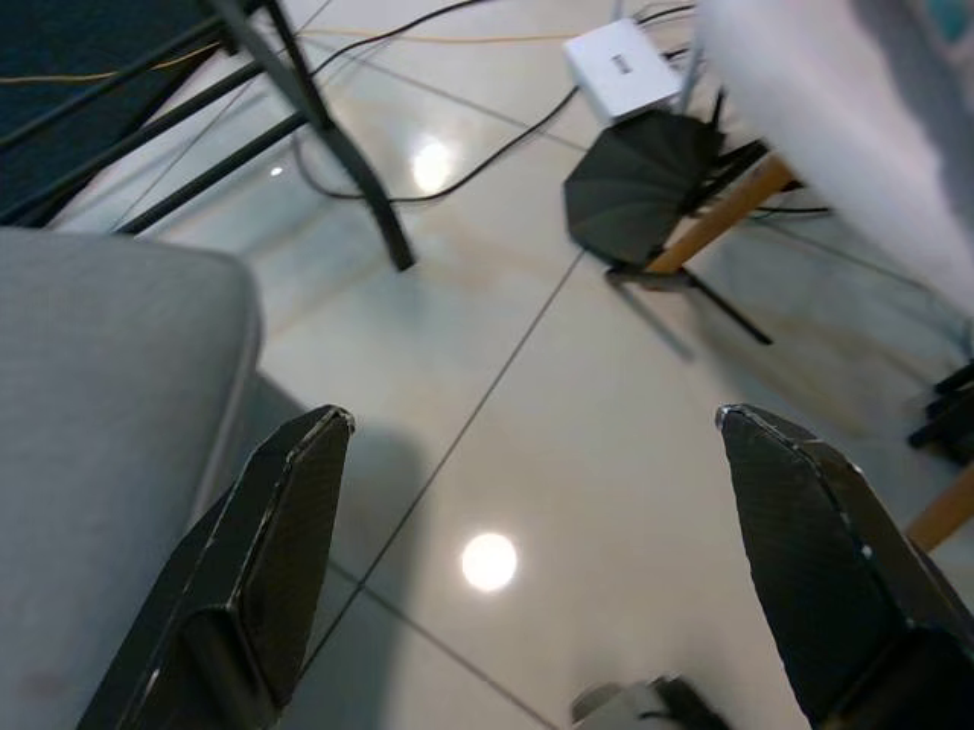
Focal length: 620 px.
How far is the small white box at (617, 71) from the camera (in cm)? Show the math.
True span ≈ 10.8 cm
Endpoints: (579, 87), (658, 54)
Apparent span = √((658 - 579)² + (87 - 54)²) = 86 px
Distance = focal length × true span / apparent span = 620 × 10.8 / 86 = 77.9 cm
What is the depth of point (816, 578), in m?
0.078
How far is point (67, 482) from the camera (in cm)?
27.9
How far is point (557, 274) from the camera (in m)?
0.728
